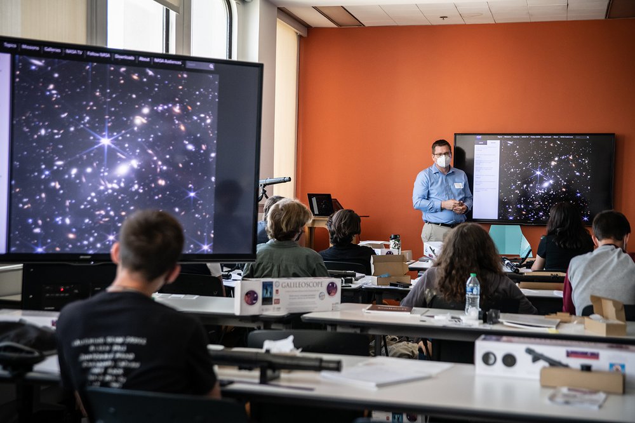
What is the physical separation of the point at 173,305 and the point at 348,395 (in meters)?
1.71

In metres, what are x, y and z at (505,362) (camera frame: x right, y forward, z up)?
(0.62, 2.27, -0.50)

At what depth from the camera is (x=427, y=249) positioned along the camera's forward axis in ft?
21.2

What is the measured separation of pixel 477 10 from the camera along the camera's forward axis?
7.84 meters

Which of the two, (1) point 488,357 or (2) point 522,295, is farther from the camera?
(2) point 522,295

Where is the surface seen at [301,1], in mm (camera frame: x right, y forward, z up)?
(-174, 7711, 2349)

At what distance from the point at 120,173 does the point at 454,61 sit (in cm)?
621

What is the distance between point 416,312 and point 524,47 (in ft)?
19.0

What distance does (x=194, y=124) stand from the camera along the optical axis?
3.17 metres

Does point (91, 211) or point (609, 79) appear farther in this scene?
point (609, 79)

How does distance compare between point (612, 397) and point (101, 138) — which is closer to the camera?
point (612, 397)

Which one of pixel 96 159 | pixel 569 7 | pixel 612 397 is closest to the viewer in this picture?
pixel 612 397

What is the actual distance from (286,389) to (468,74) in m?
7.05

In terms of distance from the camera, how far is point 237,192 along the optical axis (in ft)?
10.6

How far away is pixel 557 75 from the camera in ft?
26.9

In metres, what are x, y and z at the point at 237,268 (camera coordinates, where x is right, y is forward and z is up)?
(-0.65, 5.58, -0.47)

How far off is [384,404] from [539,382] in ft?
2.00

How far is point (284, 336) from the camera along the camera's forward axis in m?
2.67

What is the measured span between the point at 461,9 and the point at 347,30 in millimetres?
1617

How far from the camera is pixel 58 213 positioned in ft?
9.90

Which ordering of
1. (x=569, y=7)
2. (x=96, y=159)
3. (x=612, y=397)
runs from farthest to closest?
(x=569, y=7) > (x=96, y=159) > (x=612, y=397)

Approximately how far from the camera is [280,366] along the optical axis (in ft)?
6.84

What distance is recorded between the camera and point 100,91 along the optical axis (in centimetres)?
305
